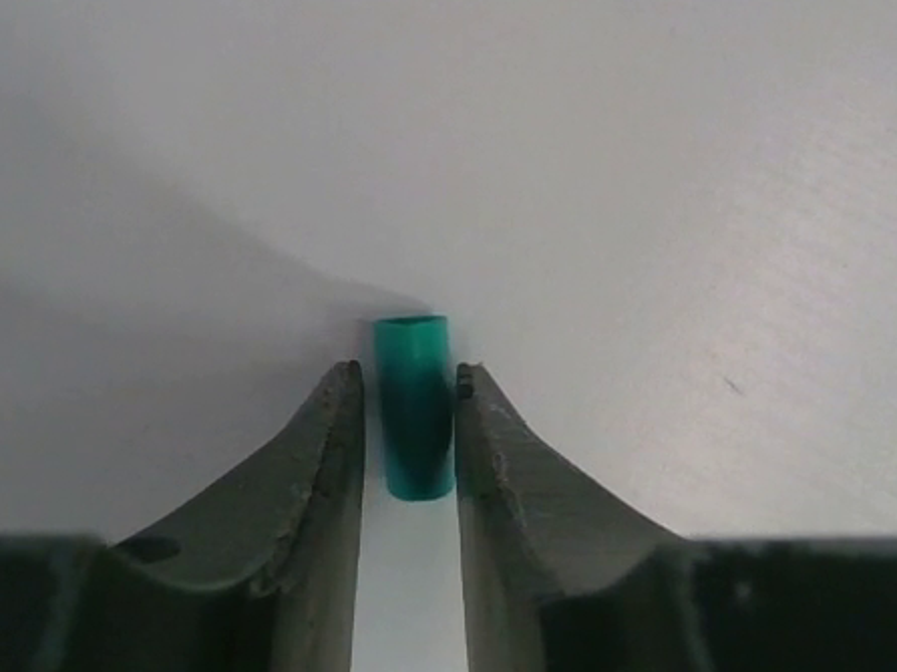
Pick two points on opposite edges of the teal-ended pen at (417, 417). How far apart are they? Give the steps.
Real size ≈ 3.2 cm
Opposite edges: (409, 316), (425, 499)
Size in pixels = √((425 − 409)² + (499 − 316)²) = 184 px
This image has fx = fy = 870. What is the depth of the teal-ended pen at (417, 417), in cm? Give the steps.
Distance = focal length × real size / size in pixels = 870 × 3.2 / 184 = 15.1 cm
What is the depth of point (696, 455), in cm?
15.4
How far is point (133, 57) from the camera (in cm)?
14.8
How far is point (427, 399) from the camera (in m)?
0.147
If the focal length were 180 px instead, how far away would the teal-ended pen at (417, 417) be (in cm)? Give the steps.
Distance = focal length × real size / size in pixels = 180 × 3.2 / 184 = 3.1 cm
